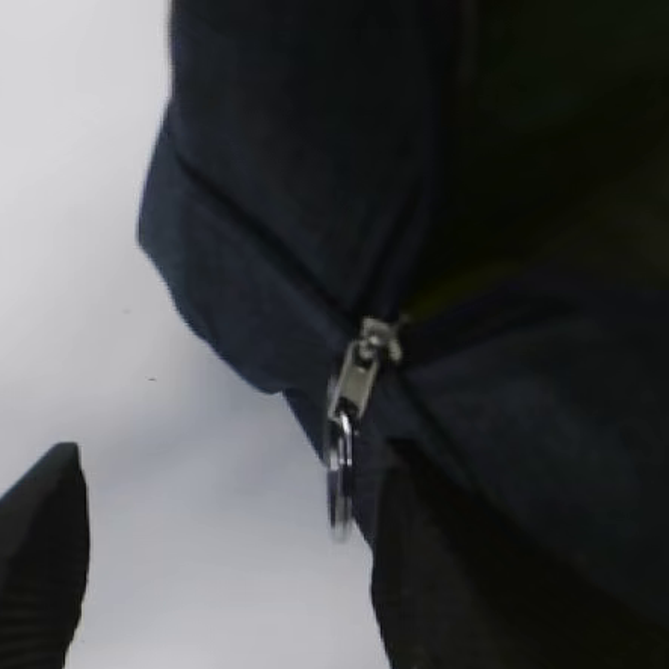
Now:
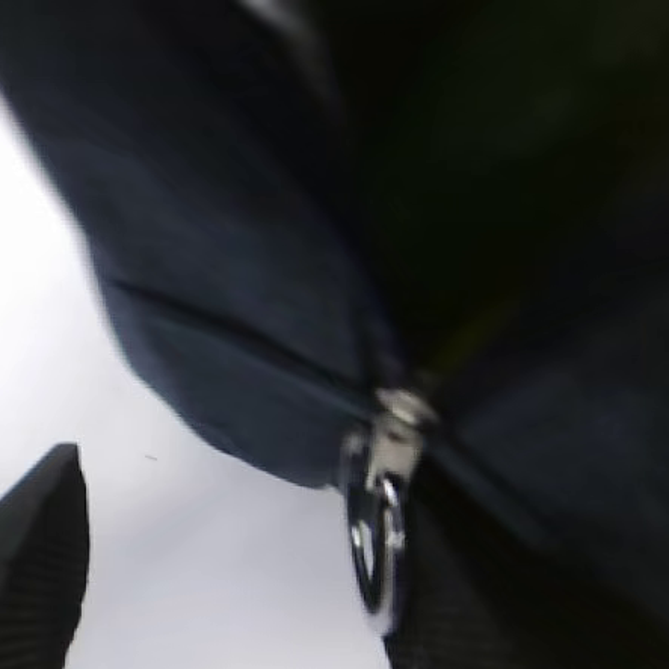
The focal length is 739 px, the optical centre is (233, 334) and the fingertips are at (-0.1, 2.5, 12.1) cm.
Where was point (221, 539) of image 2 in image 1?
[212, 463]
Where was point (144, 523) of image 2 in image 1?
[138, 441]
